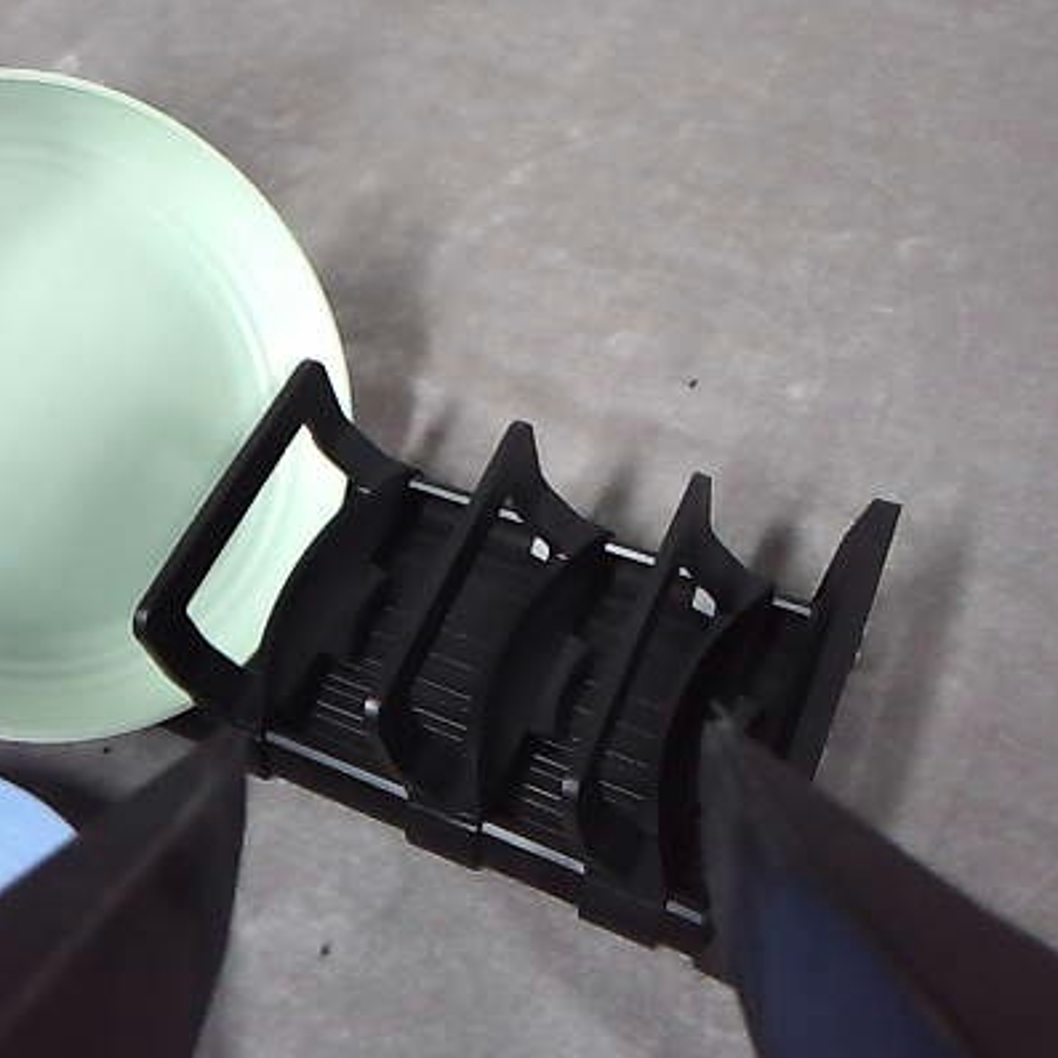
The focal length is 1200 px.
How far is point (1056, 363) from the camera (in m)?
0.441
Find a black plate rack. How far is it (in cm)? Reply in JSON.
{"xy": [478, 670], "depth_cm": 38.4}
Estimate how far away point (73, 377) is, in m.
0.384
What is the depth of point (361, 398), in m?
0.471
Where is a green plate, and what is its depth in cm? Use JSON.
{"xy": [9, 310], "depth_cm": 37.2}
